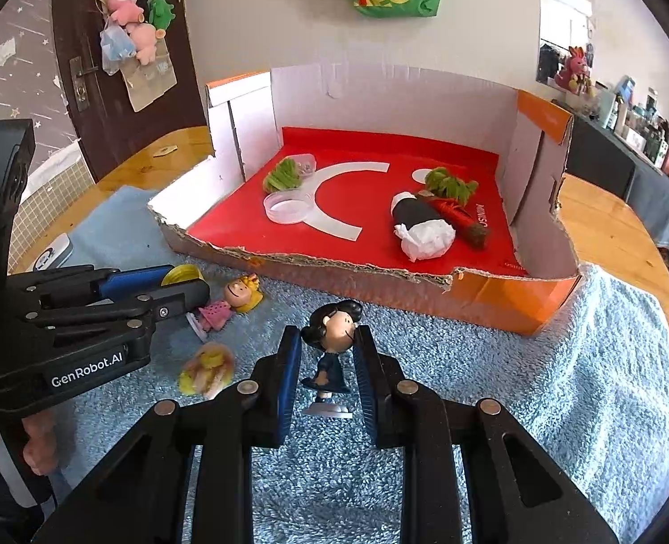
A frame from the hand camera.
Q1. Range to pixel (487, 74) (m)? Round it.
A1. 0.81 meters

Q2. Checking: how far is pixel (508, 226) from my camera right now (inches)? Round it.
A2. 8 inches

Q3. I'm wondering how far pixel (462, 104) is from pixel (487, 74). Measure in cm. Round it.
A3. 103 centimeters

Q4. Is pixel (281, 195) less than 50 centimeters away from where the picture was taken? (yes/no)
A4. yes

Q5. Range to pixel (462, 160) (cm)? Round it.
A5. 26 centimeters

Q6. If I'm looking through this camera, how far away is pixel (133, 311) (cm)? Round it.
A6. 10 centimeters

